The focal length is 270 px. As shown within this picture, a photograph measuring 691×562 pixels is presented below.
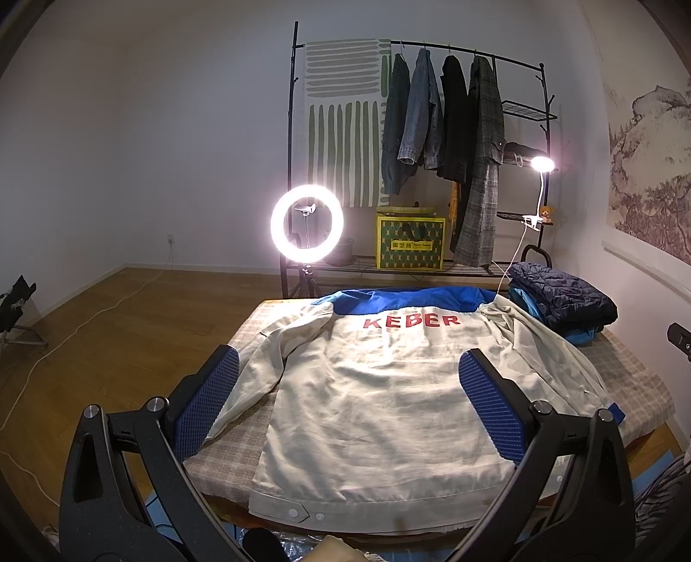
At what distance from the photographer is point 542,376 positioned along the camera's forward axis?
16.29 inches

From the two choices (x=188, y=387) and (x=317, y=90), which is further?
(x=317, y=90)

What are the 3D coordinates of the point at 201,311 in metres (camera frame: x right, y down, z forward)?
(-0.826, 0.210, 1.327)

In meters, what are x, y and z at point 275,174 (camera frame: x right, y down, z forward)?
(-0.447, -0.623, 1.516)

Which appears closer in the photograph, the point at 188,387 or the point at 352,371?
the point at 188,387

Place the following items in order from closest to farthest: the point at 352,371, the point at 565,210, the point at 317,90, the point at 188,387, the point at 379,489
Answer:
the point at 188,387, the point at 379,489, the point at 352,371, the point at 317,90, the point at 565,210

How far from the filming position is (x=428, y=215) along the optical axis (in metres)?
1.232

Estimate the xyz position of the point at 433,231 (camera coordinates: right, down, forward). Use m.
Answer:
(0.412, -0.207, 1.225)

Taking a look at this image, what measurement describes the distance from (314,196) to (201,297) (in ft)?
3.629

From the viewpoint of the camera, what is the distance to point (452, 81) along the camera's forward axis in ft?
2.919

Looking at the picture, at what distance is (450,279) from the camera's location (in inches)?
52.24

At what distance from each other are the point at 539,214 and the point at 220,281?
2.081 meters

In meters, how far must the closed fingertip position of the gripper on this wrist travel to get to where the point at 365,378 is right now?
0.392

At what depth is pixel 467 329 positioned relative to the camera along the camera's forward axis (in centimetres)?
61.9

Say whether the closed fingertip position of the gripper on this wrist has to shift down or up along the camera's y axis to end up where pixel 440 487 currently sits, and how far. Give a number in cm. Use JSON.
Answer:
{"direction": "down", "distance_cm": 23.5}

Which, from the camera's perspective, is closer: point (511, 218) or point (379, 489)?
point (379, 489)

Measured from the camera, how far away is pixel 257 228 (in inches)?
66.10

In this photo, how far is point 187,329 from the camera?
3.804 feet

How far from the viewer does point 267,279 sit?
5.835ft

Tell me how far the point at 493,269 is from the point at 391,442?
1.296m

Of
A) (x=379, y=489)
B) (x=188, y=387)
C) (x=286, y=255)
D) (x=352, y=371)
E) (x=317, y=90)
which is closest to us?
(x=188, y=387)

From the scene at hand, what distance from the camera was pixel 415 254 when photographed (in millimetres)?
1264

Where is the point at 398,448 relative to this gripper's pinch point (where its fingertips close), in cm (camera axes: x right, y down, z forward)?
(7.3, 21.7, 18.9)

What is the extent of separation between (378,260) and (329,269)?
25.1cm

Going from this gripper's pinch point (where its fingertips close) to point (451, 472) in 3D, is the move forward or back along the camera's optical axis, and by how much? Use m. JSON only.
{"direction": "forward", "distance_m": 0.130}

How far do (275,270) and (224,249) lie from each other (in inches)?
16.35

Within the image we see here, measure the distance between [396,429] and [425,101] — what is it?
3.592 ft
